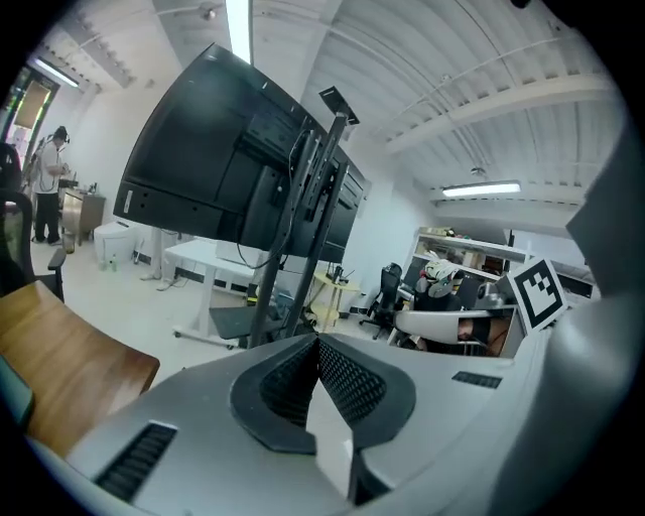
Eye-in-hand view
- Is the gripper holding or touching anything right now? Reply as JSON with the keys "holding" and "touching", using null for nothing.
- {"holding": null, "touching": null}
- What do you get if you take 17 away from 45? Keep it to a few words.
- You get 28.
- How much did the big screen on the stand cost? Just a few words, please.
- Can't tell from the photo.
- What depth would a depth sensor at the camera report for pixel (x=283, y=284)?
- 5 ft
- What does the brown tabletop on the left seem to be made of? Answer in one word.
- Wood
- In this image, which is closer: pixel (x=287, y=318) or pixel (x=180, y=276)?
- pixel (x=287, y=318)
- how about the stand at (x=283, y=234), is it farther than 2.8 ft from the camera
- no
